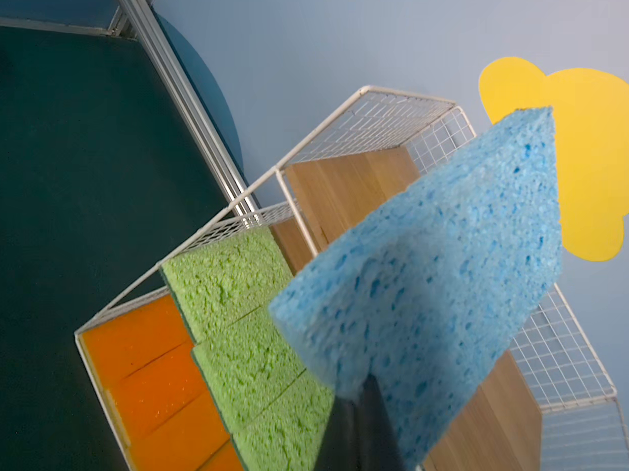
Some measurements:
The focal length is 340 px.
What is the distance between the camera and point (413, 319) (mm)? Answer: 99 millimetres.
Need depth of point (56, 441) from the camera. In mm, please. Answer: 434 millimetres, roughly.
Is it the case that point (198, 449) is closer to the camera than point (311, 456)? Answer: No
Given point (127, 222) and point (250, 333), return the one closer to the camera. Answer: I'd say point (250, 333).
